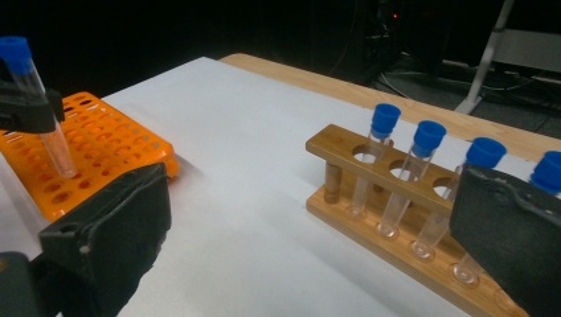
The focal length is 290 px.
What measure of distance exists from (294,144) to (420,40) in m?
1.728

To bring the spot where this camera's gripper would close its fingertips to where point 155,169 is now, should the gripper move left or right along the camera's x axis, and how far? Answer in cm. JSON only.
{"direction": "left", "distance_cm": 4.3}

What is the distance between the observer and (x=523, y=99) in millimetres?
1539

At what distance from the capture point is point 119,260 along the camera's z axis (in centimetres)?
6.3

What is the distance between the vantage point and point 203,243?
264 millimetres

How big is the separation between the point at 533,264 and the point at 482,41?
7.102ft

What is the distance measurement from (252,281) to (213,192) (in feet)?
0.379

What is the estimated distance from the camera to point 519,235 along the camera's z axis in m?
0.064

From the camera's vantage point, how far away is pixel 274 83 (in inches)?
20.09

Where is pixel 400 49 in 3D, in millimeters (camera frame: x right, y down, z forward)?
(840, -760, 2002)

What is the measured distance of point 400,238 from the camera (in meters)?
0.236

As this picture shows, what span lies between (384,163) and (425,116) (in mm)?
278

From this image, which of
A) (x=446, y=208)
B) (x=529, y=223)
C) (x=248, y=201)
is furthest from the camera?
(x=248, y=201)

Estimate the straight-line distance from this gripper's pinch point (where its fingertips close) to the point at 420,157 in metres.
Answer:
0.104

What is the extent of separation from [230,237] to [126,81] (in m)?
1.084

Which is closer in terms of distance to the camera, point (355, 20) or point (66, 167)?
point (66, 167)

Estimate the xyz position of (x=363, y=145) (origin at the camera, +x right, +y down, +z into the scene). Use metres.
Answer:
(0.064, -0.009, 0.222)

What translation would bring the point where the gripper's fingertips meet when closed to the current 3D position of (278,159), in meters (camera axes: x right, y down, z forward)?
(-0.011, -0.005, 0.237)

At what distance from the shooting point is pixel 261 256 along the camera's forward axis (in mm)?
249

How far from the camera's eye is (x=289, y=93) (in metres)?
0.480

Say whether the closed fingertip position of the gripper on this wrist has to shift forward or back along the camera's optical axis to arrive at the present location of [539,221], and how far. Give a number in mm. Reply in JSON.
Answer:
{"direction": "back", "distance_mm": 52}

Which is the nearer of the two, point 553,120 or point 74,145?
point 74,145

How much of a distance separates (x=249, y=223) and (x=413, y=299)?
15.0 centimetres

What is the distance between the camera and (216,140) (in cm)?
39.1

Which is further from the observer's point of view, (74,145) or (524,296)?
(74,145)

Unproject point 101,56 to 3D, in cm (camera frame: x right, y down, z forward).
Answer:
(-63.5, -36.3, 101.4)

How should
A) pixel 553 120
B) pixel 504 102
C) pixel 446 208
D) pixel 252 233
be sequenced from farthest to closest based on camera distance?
pixel 504 102, pixel 553 120, pixel 252 233, pixel 446 208
